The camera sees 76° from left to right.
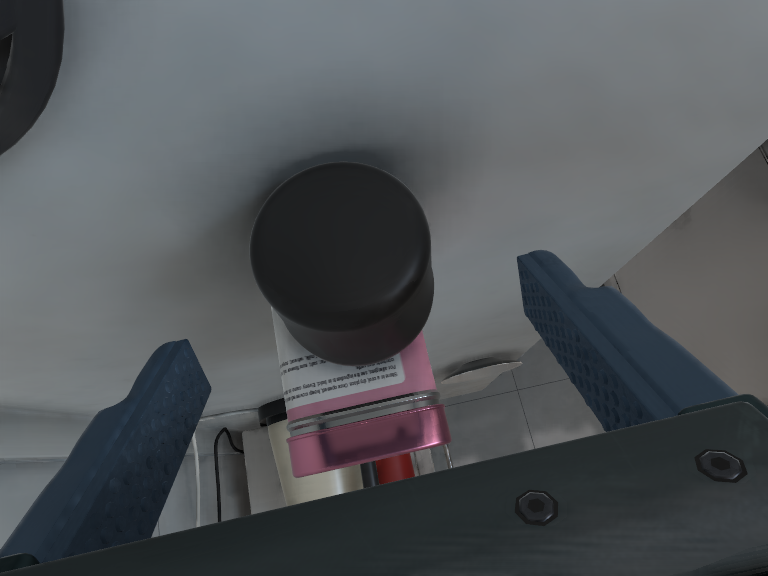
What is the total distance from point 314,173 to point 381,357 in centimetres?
8.6

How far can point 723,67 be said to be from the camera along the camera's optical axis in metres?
0.197

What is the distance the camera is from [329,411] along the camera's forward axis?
0.226 m

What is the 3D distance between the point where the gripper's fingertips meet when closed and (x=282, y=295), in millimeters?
37

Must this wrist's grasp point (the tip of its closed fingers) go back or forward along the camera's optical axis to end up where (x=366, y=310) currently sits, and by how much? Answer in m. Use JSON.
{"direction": "forward", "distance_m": 0.020}

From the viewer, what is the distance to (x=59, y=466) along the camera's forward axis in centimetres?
53.5

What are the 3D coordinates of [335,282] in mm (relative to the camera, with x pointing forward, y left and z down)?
(175, 17, -2)

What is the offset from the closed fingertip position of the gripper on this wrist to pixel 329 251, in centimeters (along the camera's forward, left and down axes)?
(2.6, 1.2, -2.4)

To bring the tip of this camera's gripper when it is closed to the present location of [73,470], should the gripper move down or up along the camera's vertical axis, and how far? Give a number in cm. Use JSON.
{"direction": "down", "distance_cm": 2.7}

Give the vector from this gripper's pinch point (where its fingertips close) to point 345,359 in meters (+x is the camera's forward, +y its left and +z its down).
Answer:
(0.068, 0.009, 0.021)

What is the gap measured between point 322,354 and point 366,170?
0.278ft

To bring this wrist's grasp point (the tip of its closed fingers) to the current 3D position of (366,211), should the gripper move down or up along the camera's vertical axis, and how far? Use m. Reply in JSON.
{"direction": "up", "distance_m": 0.040}

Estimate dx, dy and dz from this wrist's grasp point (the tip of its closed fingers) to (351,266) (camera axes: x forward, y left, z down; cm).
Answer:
(2.4, 0.4, -1.9)

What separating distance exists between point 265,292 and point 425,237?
2.42 inches

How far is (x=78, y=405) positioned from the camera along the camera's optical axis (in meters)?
0.515

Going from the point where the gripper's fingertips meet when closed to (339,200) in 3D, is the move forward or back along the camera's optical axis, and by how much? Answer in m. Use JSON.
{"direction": "forward", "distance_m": 0.033}

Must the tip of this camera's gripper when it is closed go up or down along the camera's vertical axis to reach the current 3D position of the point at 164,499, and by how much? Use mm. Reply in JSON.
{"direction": "down", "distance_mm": 39}

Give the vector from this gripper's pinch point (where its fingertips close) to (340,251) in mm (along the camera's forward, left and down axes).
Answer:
(26, 8, -24)

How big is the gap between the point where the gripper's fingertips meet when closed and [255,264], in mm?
52

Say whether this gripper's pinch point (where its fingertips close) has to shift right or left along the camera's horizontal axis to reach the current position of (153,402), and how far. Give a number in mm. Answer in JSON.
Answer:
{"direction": "left", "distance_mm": 49}
